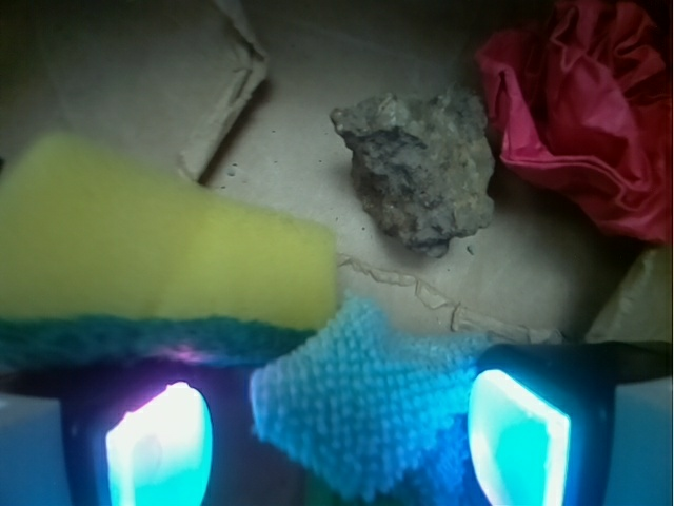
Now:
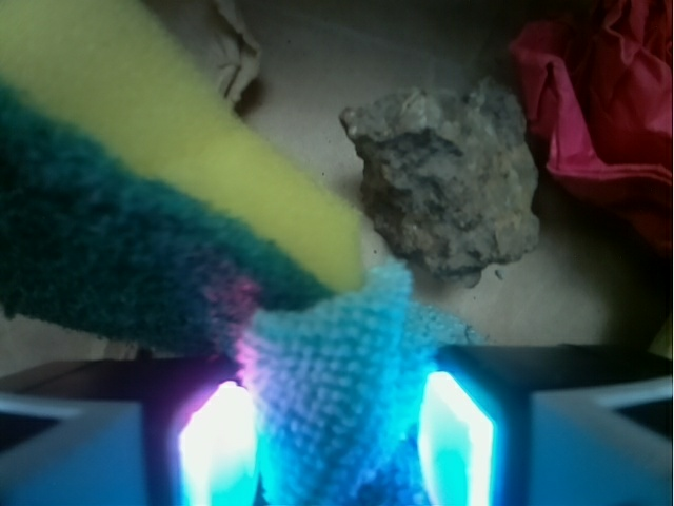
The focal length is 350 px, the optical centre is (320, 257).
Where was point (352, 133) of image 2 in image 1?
[339, 129]
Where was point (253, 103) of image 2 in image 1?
[261, 100]
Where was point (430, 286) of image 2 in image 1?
[410, 257]
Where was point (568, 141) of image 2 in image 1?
[517, 136]
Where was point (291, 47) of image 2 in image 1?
[294, 51]
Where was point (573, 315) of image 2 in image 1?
[537, 287]
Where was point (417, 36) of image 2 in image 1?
[405, 40]
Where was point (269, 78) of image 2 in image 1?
[275, 78]
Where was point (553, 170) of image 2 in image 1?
[505, 160]
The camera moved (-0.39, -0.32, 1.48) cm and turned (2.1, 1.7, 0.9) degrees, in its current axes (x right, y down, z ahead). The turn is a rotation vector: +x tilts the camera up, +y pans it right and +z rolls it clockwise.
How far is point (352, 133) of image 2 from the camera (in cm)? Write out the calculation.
In image 1: (339, 129)
Lens distortion: small
Corrected for the turn = (339, 129) rotated by (-2.1, -1.7, -0.9) degrees = (327, 143)
Parallax in x = 327 - 352 = -25 px
Pixels from centre = 327 - 320 = 7 px
Depth = (focal length × move right - pixels from centre × move ahead) / parallax = (350 × (-0.39) - 7 × 1.48) / (-25) = (-136.5 - 10.36) / (-25) = -146.86 / (-25) = 5.9 cm
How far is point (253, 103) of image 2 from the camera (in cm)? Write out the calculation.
In image 1: (261, 100)
Lens distortion: small
Corrected for the turn = (261, 100) rotated by (-2.1, -1.7, -0.9) degrees = (249, 115)
Parallax in y = 115 - 103 = 12 px
Pixels from centre = 115 - 257 = -142 px
Depth = (focal length × move down - pixels from centre × move ahead) / parallax = (350 × (-0.32) - (-142) × 1.48) / 12 = (-112 - (-210.16)) / 12 = 98.16 / 12 = 8.2 cm
